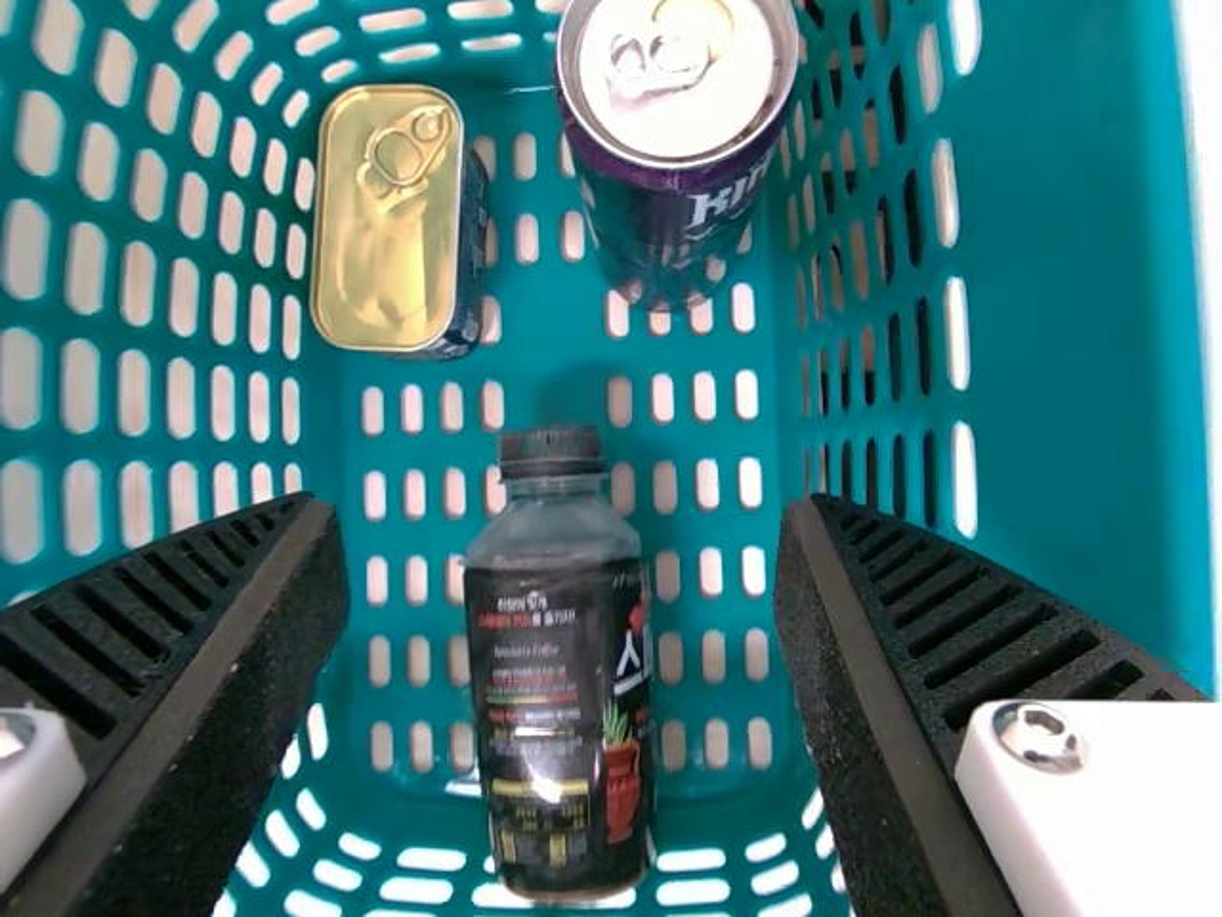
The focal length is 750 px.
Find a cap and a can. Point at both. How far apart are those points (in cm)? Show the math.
Cap: pixel (548, 449), depth ≈ 26.7 cm
Can: pixel (401, 218), depth ≈ 28.2 cm
Difference in the image plane ≈ 10.5 cm
Depth difference = 28.2 - 26.7 = 1.5 cm
Distance = √(difference in the image plane² + depth difference²) = √(10.5² + 1.5²) = 10.6 cm
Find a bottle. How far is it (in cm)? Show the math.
Location: (554, 581)
Edge pixels: (472, 670), (651, 656)
Apparent span = √((651 - 472)² + (670 - 656)²) = 180 px
Real span ≈ 6.3 cm
Depth = focal length · real span / apparent span = 750 · 6.3 / 180 = 26.2 cm
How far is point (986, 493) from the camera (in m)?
0.162
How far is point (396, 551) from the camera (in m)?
0.329
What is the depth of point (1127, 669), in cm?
7.8
